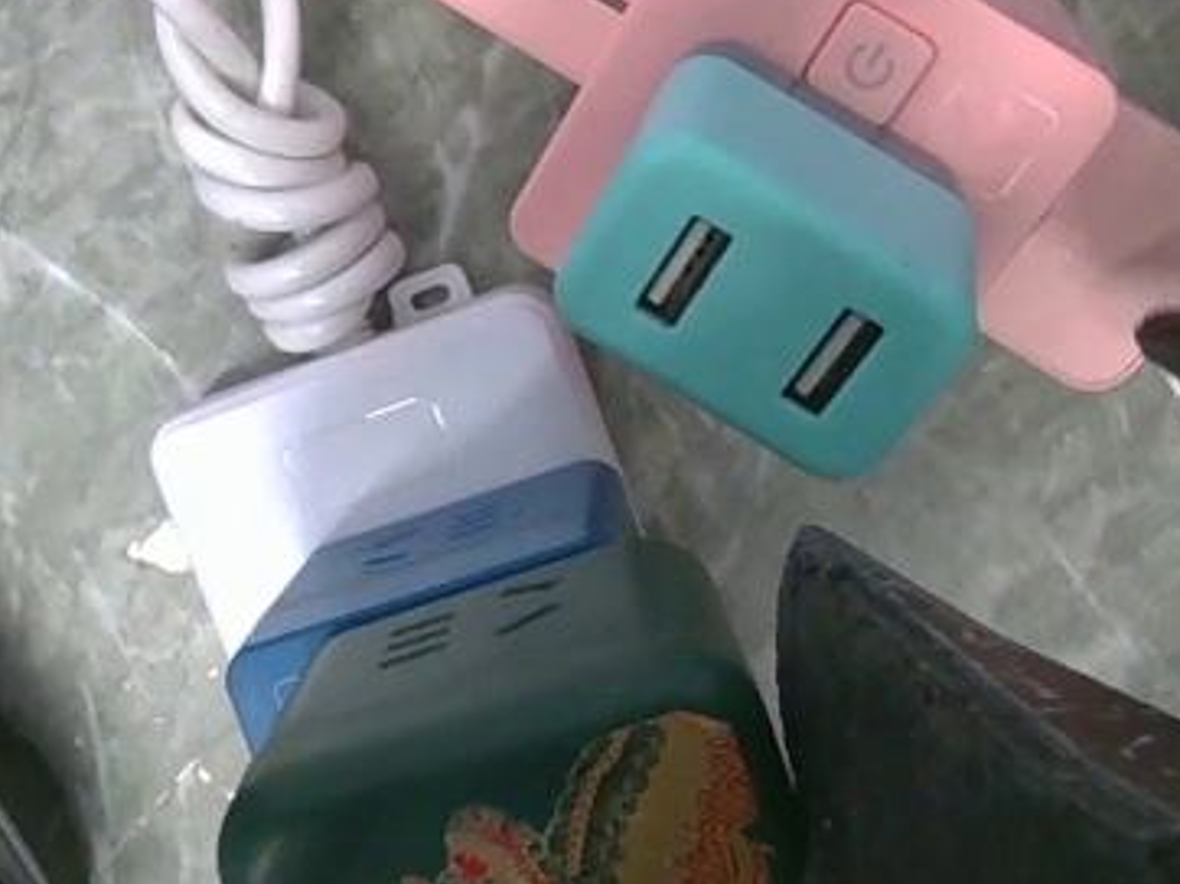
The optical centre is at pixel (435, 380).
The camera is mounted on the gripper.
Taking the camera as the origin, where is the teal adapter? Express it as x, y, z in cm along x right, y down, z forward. 3.4, -1.2, 14.2
